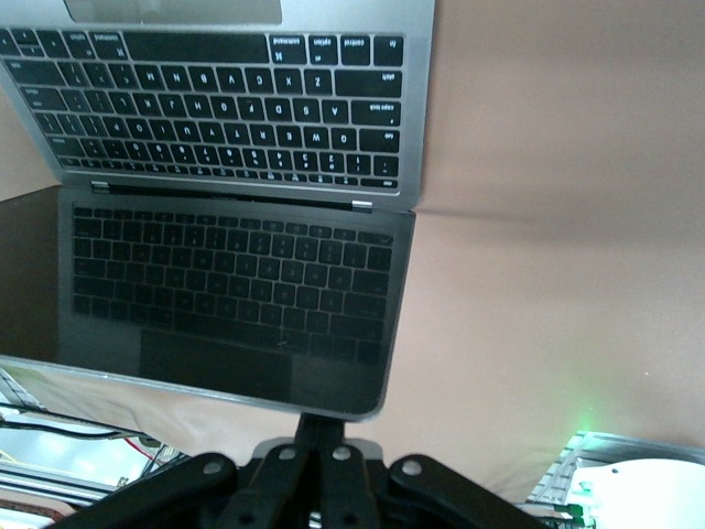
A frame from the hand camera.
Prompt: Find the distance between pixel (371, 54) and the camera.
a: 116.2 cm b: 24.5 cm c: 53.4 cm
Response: b

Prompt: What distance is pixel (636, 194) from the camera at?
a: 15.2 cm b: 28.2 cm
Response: b

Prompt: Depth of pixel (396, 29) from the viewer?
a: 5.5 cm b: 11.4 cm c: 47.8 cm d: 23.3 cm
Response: d

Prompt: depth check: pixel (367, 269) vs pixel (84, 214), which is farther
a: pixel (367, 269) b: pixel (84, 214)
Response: b

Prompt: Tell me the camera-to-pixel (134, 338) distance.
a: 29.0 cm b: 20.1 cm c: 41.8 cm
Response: b

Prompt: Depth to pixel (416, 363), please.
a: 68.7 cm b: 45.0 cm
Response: b

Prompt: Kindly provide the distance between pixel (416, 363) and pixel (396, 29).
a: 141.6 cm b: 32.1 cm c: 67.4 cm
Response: b

